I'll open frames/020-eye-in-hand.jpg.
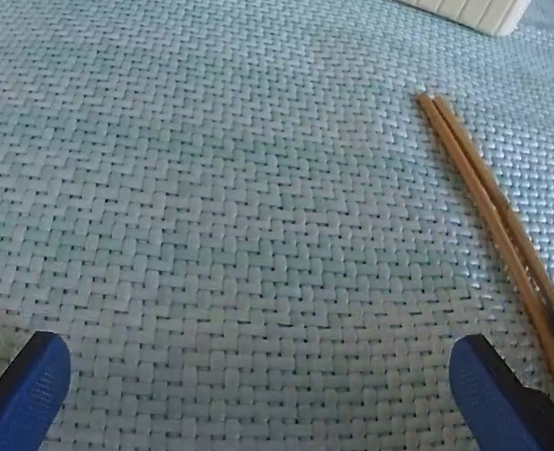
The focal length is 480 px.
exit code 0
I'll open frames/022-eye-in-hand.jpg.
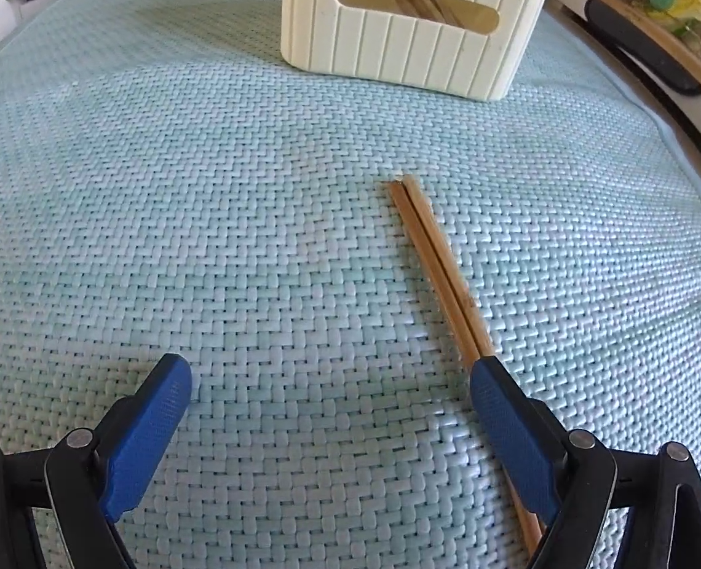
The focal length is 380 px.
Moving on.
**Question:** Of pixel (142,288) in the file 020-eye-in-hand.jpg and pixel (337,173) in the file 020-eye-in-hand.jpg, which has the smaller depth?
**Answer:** Pixel (142,288) in the file 020-eye-in-hand.jpg

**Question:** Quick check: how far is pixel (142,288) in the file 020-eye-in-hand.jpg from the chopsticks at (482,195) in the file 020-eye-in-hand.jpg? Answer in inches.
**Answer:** ~5.1 inches

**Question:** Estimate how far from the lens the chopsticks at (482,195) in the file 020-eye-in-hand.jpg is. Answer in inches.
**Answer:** ~7.0 inches

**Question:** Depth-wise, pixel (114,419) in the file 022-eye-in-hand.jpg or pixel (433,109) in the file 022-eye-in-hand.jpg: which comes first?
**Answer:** Pixel (114,419) in the file 022-eye-in-hand.jpg

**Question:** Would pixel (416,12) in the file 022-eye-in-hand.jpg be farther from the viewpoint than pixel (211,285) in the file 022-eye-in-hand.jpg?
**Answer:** Yes

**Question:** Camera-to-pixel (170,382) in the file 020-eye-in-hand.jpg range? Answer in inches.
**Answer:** ~4.7 inches

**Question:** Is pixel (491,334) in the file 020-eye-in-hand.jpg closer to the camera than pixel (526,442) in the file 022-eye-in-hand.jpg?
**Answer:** No

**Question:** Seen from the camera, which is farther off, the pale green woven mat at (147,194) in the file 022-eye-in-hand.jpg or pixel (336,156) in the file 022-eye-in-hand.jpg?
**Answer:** Pixel (336,156) in the file 022-eye-in-hand.jpg

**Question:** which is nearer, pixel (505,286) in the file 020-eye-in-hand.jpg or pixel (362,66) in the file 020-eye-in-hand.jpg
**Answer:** Pixel (505,286) in the file 020-eye-in-hand.jpg

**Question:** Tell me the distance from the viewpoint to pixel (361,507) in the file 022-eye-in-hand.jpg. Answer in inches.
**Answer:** ~3.9 inches

